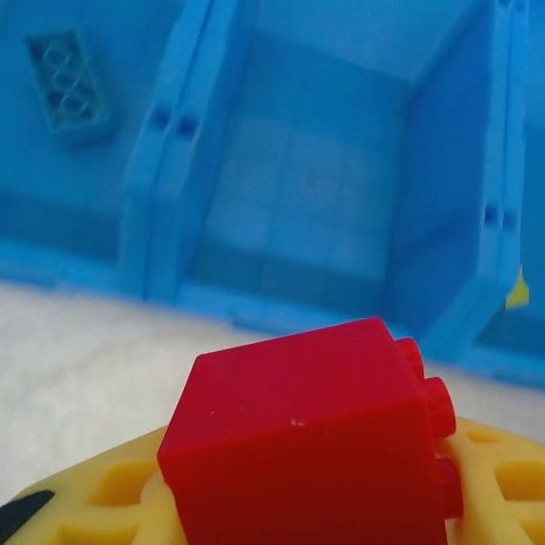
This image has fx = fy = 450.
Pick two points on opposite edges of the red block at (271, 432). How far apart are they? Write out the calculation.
Physical span ≈ 4.4 cm
Endpoints: (167, 432), (452, 432)
Apparent span = 452 - 167 = 285 px
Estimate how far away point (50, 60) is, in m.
0.259
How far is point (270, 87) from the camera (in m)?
0.320
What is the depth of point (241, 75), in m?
0.289
